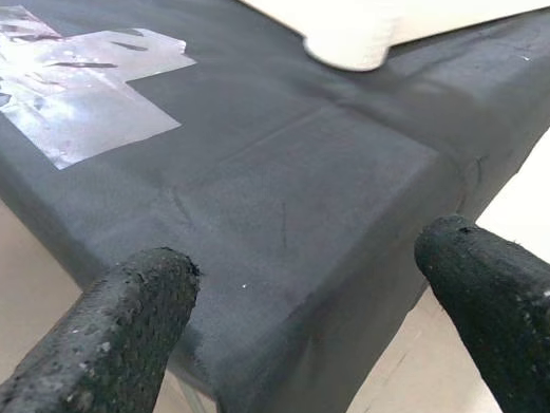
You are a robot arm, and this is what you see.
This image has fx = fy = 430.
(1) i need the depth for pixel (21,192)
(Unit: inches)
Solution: Approx. 6.8 inches
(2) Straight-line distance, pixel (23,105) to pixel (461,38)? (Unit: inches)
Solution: Approx. 14.0 inches
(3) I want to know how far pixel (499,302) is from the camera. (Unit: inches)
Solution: Approx. 2.7 inches
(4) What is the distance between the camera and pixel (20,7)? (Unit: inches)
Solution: Approx. 11.3 inches
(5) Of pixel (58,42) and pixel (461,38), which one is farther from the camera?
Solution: Pixel (461,38)
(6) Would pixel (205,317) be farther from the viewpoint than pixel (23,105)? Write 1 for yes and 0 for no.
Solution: 0
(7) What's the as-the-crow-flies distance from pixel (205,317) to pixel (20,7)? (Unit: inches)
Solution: Approx. 10.4 inches
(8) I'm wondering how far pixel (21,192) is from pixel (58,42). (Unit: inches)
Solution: Approx. 5.2 inches
